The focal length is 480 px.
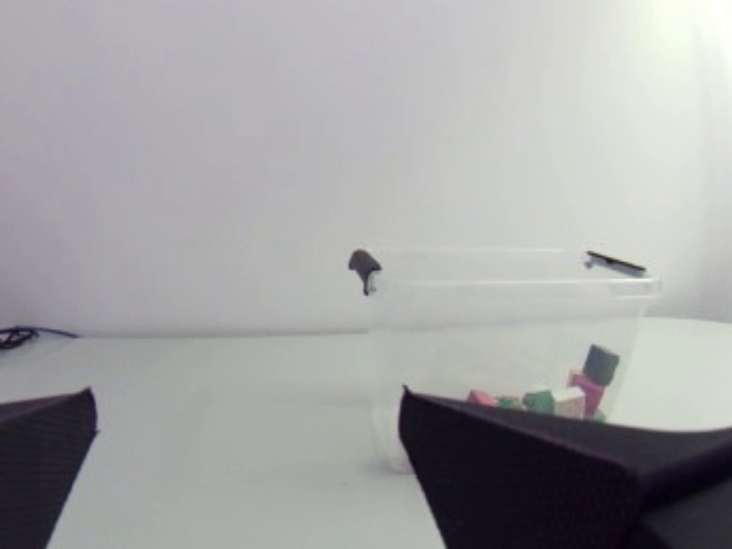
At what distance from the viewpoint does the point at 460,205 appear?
2.717 feet

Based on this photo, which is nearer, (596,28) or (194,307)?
(194,307)

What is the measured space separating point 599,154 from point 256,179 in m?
0.669

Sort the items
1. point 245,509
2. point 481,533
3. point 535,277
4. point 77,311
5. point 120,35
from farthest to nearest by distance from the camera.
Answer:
point 77,311 > point 120,35 > point 535,277 > point 245,509 > point 481,533

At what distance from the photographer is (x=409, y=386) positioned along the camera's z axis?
1.268 ft

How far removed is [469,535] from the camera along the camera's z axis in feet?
0.273

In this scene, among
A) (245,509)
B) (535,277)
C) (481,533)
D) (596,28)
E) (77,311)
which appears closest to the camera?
(481,533)

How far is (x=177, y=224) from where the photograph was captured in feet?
2.409

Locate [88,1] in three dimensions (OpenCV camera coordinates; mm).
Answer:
(-437, -473, 618)

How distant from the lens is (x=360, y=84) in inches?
29.56

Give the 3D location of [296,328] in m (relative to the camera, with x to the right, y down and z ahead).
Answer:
(-0.116, 0.092, 0.810)

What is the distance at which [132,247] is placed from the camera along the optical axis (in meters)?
0.725

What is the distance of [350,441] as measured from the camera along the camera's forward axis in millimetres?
467

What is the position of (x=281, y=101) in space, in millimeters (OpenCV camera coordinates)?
(-125, -278, 730)

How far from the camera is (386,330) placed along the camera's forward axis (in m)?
0.379

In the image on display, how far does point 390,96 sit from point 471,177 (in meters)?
0.195

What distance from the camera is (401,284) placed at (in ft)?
1.162

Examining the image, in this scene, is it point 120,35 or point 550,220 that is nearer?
point 120,35

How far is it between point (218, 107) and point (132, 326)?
39.9cm

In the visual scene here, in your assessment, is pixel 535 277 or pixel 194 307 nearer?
pixel 535 277

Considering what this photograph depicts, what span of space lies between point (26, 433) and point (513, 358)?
376 millimetres

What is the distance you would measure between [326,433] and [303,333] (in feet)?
1.132

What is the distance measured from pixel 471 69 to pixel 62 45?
2.308ft
